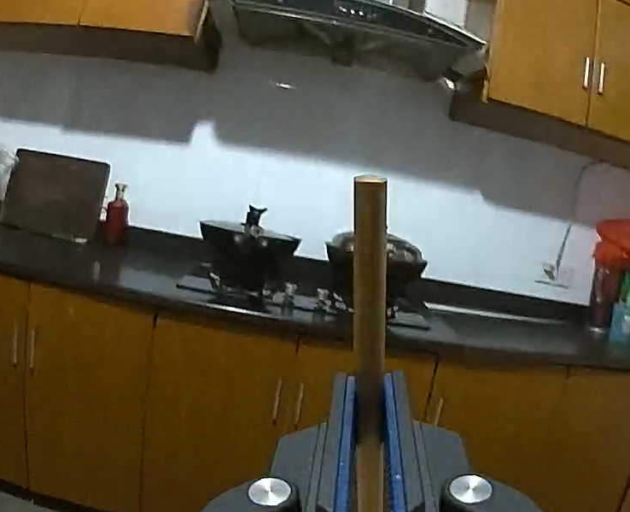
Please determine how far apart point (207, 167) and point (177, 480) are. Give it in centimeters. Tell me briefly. The Euclidean distance from point (207, 167) to point (177, 480) measures 107.6cm.
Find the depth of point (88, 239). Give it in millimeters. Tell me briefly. The distance from the camera to point (88, 239) is 1804mm.
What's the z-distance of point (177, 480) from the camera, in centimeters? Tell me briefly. The estimated depth of point (177, 480) from the camera is 137.8cm.
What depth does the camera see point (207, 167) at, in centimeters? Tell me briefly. The camera sees point (207, 167) at a depth of 187.6cm.
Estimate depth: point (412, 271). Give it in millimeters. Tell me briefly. The camera is separated from point (412, 271) by 1593mm.
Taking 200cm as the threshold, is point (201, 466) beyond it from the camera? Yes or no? No
